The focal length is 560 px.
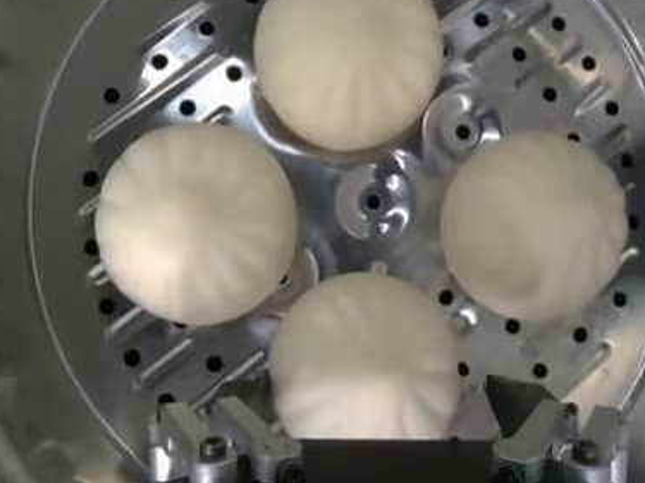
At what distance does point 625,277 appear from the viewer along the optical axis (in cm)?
24.1

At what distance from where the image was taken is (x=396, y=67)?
206 mm

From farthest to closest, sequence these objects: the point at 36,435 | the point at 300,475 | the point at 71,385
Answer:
the point at 71,385
the point at 36,435
the point at 300,475

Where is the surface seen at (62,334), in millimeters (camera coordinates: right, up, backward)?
(-105, -38, -232)

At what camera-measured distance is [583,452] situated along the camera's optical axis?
0.481ft

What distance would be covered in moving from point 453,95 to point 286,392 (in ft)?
0.485

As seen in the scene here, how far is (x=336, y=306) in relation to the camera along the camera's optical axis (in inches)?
9.31

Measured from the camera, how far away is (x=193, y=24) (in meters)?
0.250

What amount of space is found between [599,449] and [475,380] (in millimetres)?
95

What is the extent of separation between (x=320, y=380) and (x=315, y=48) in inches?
5.06

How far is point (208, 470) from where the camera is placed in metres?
0.139

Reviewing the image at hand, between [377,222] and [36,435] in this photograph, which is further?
[377,222]

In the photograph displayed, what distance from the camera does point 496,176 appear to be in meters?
0.212

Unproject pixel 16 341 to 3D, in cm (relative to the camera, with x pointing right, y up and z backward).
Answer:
(-11.0, -3.6, -20.7)

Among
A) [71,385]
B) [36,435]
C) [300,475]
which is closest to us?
[300,475]

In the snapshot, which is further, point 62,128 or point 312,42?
point 62,128

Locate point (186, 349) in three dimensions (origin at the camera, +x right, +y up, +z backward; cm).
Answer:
(-5.7, -4.5, -23.9)

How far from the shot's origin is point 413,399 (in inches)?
8.86

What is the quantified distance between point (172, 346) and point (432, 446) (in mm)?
124

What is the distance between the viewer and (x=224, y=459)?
0.142 metres

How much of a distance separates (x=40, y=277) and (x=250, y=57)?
4.98 inches

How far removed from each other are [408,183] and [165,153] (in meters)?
0.103
